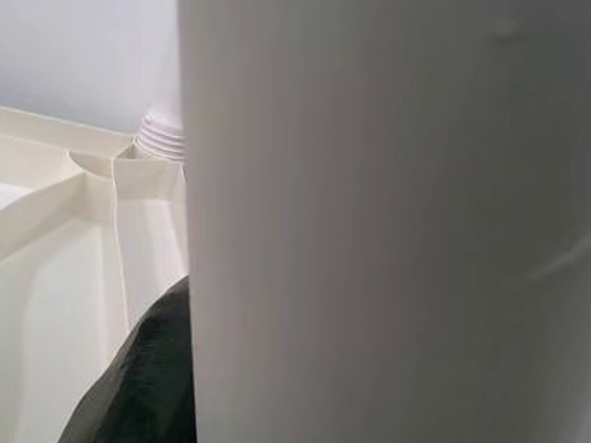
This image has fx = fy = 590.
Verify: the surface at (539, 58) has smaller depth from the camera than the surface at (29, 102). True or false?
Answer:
true
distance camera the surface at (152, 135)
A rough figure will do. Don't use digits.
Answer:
forty-seven centimetres
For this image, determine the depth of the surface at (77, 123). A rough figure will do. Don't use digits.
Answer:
forty-seven centimetres
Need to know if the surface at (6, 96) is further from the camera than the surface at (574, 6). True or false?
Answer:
true
